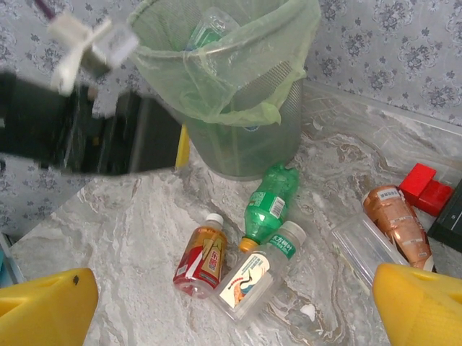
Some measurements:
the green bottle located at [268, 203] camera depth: 43.2 cm.
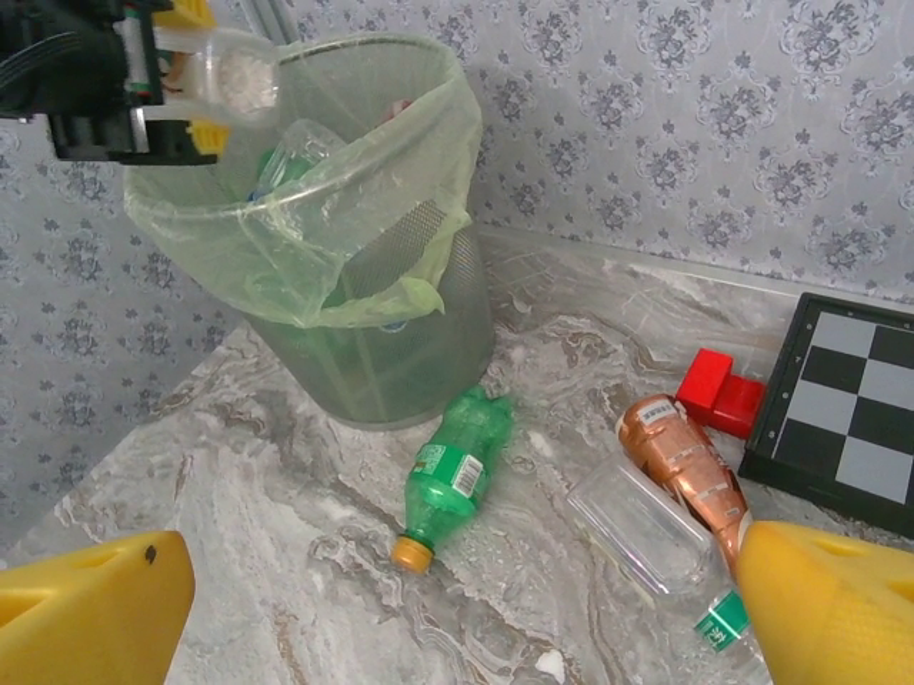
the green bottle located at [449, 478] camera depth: 43.6 cm.
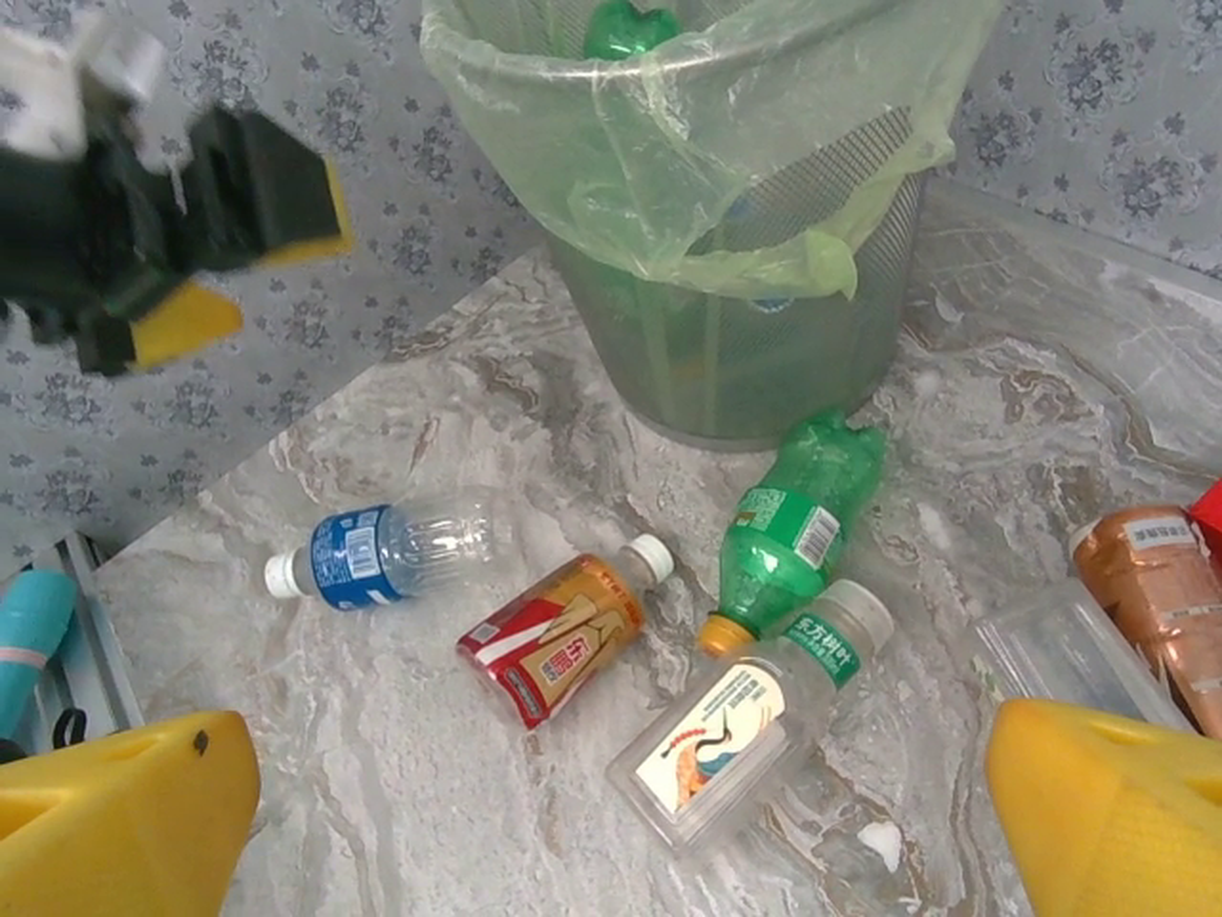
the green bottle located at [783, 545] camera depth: 39.5 cm.
